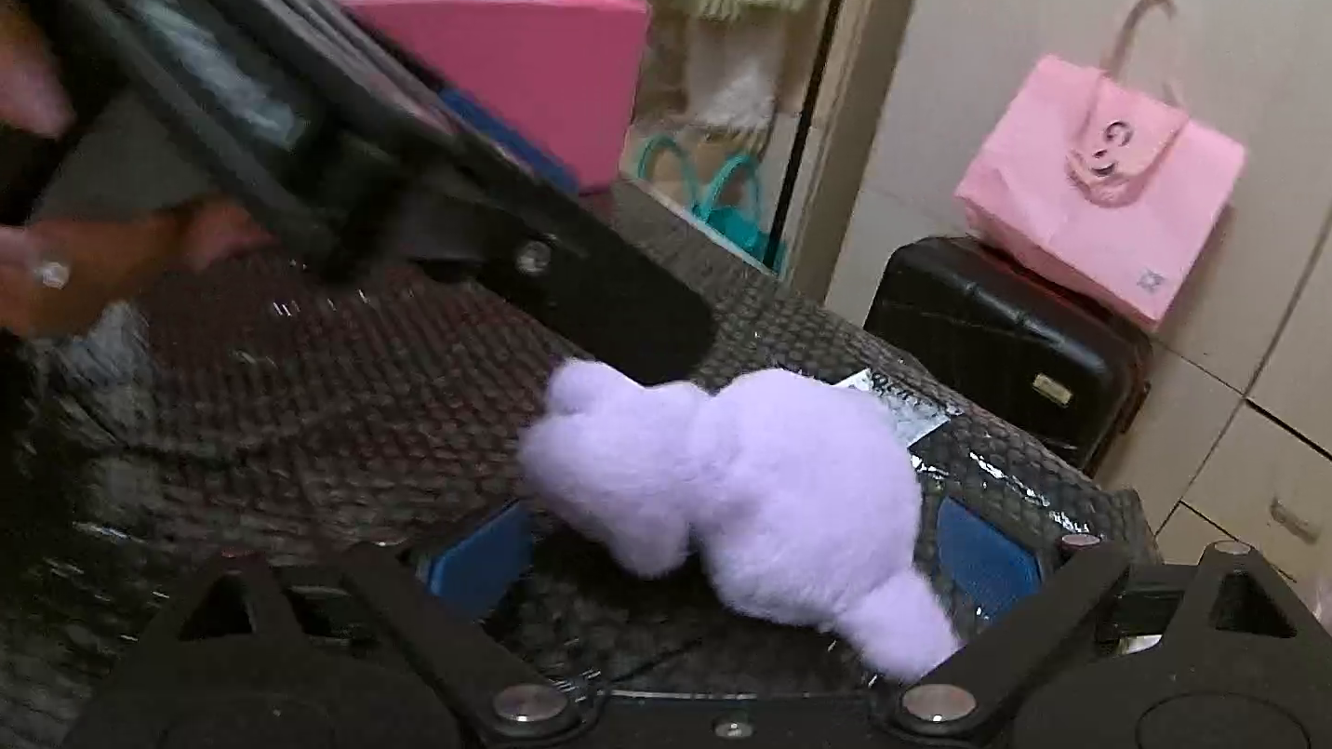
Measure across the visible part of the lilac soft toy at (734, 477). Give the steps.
Real size ≈ 9.5 cm
Endpoints: (548, 403), (913, 549)
Size in the image = √((913 - 548)² + (549 - 403)²) = 393 px
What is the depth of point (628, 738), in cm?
5.3
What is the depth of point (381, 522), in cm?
16.1
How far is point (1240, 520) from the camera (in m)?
0.789
